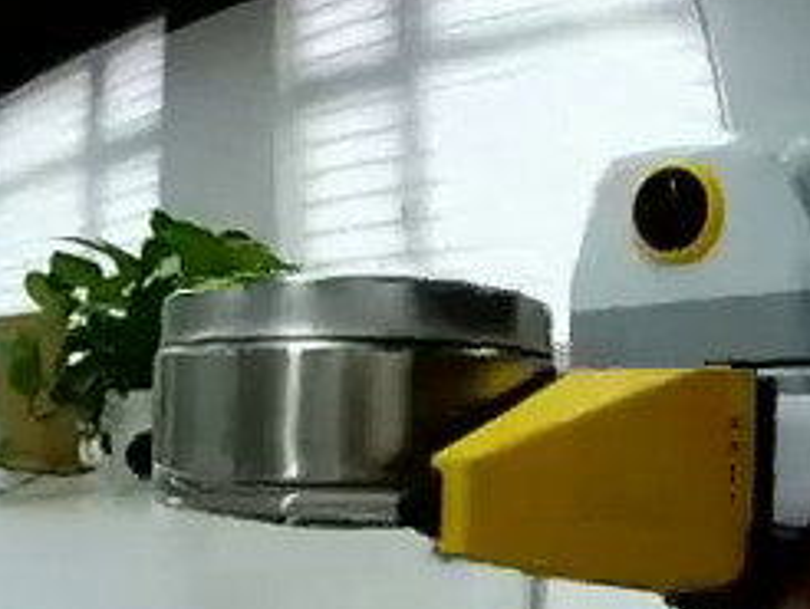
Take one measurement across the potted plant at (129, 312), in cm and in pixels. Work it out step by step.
Physical size ≈ 28.7 cm
Edges: (63, 407), (192, 224)
Apparent size = √((192 - 63)² + (407 - 224)²) = 224 px
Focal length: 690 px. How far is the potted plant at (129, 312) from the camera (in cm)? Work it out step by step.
Depth = focal length · physical size / apparent size = 690 · 28.7 / 224 = 88.4 cm
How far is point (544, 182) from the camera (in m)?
2.25
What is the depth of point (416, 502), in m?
0.07
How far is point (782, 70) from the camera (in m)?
1.75
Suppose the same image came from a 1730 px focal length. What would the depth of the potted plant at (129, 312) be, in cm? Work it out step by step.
Depth = focal length · physical size / apparent size = 1730 · 28.7 / 224 = 221.7 cm
